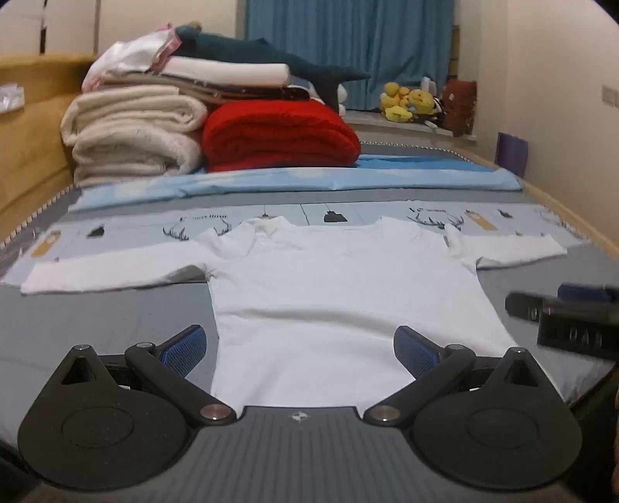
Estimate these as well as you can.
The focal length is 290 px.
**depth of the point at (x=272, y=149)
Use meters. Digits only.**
0.944

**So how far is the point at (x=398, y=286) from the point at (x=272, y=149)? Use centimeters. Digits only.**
69.5

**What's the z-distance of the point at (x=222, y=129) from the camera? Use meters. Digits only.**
0.857

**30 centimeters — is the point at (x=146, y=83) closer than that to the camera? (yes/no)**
no

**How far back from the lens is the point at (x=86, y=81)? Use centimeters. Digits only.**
74.3

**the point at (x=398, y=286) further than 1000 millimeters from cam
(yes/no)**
no

